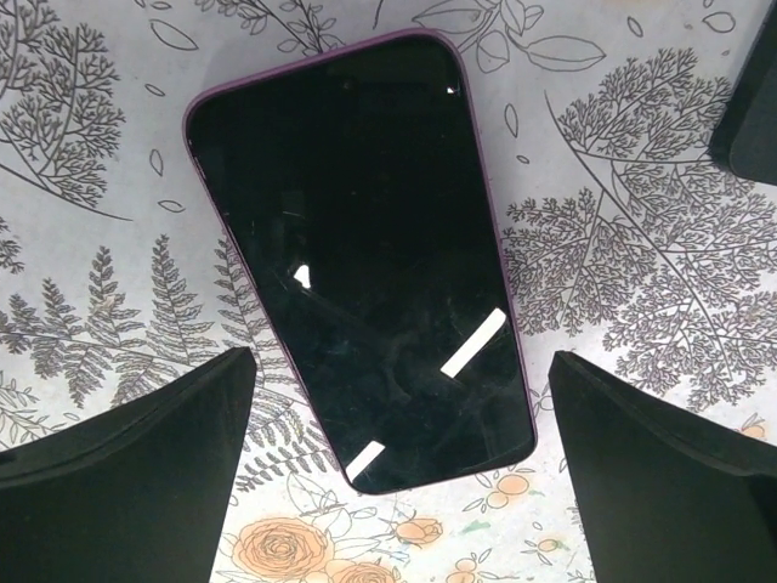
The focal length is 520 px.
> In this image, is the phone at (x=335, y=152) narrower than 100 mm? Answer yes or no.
Yes
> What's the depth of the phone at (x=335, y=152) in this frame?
It's 131 mm away.
